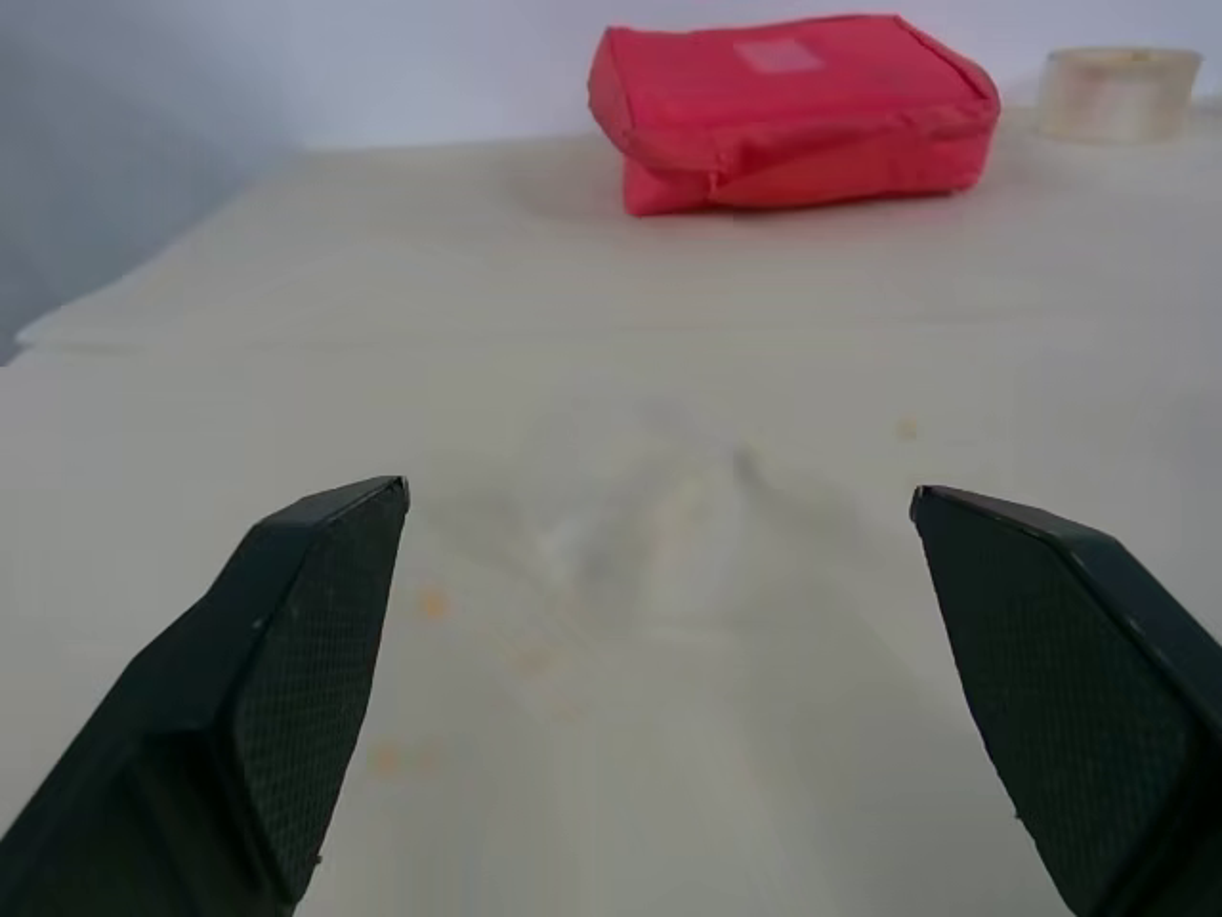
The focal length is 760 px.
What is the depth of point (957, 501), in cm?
9.4
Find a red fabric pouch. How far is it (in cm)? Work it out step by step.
Location: (707, 125)
Endpoints: (599, 123), (997, 101)
Apparent size = sqrt((997 - 599)**2 + (123 - 101)**2) = 399 px
Real size ~ 24.5 cm
Distance from the camera = focal length * real size / apparent size = 760 * 24.5 / 399 = 46.7 cm
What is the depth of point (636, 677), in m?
0.182
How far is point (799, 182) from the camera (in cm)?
45.5
